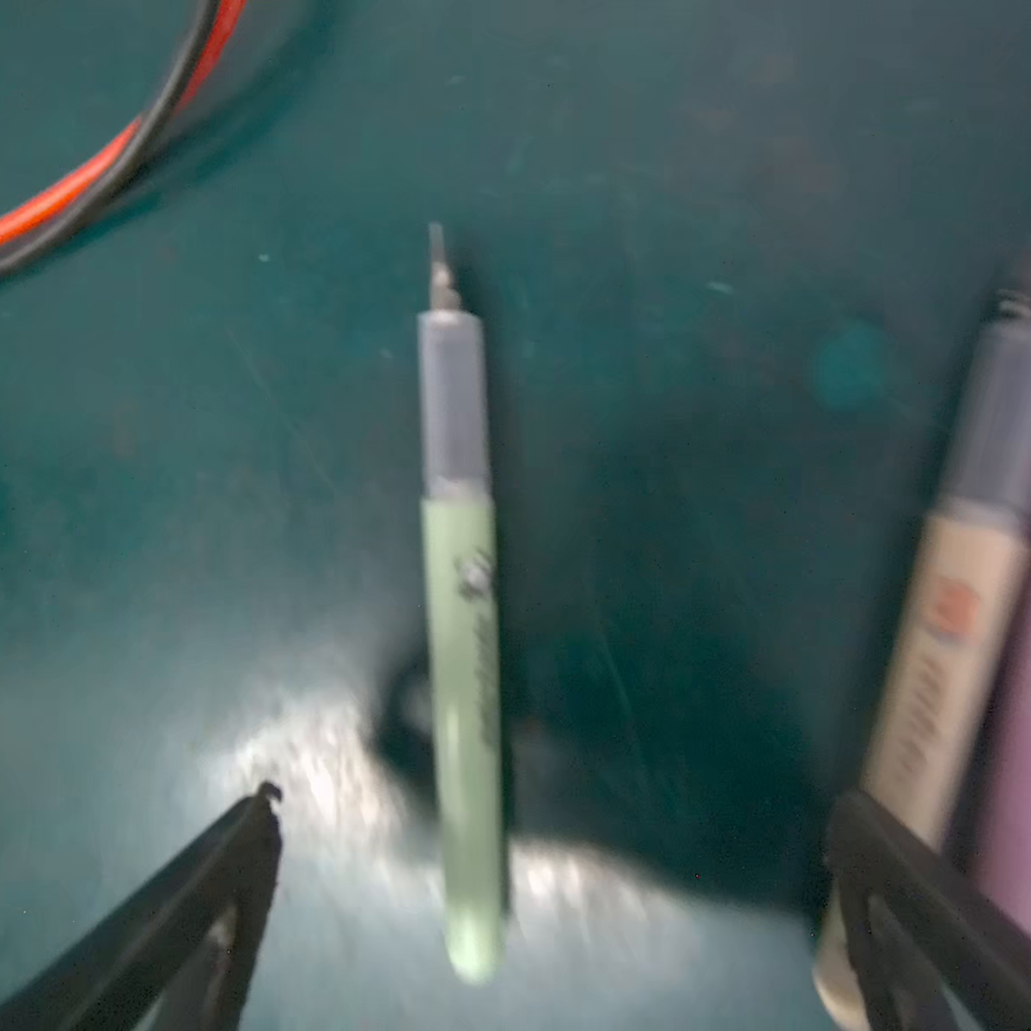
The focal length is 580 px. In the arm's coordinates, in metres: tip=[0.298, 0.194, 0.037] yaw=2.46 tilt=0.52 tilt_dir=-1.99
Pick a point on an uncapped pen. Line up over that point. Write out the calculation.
Uncapped pen: pixel (461, 678)
Going straight down, the gripper lands at: (563, 781)
Error right in the image ~ -0.017 m
Error up in the image ~ 0.020 m
Image right, in the arm's axes = (cos(yaw), sin(yaw)) = (cos(2.46), sin(2.46)) = (-0.777, 0.630)
Image up, in the arm's axes = (-sin(yaw), cos(yaw)) = (-0.630, -0.777)
Move = error right * image right + error up * image up = -0.017 * (-0.777, 0.630) + 0.020 * (-0.630, -0.777) = (0.001, -0.026) m
Goal = tip + move = (0.298, 0.194) + (0.001, -0.026) = (0.299, 0.168) m
Distance to move = sqrt(0.001**2 + (-0.026)**2) = 0.026 m
Lined up already (within 0.02 m)? 0.026 >= 0.02, so no
